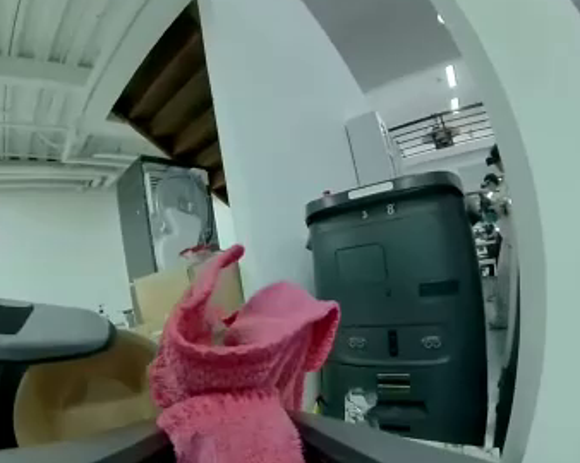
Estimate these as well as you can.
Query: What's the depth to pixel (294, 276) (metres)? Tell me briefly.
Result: The distance between the lens and pixel (294, 276) is 1.098 metres.
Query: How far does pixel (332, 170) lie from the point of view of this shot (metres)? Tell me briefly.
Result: Seen from the camera, pixel (332, 170) lies at a depth of 1.676 metres.
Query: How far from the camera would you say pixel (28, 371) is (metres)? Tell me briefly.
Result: Measured from the camera, pixel (28, 371) is 0.089 metres away.
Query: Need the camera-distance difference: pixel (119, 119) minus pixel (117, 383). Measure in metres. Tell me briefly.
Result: Relative to the camera, pixel (119, 119) is deeper than pixel (117, 383) by 1.895 metres.
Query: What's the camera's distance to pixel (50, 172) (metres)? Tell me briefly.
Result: The estimated depth of pixel (50, 172) from the camera is 2.232 metres.
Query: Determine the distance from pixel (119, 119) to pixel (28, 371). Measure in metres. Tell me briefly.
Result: The real-world distance between pixel (119, 119) and pixel (28, 371) is approximately 2.637 metres.
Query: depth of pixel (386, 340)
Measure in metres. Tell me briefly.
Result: Relative to the camera, pixel (386, 340) sits at a depth of 0.746 metres.
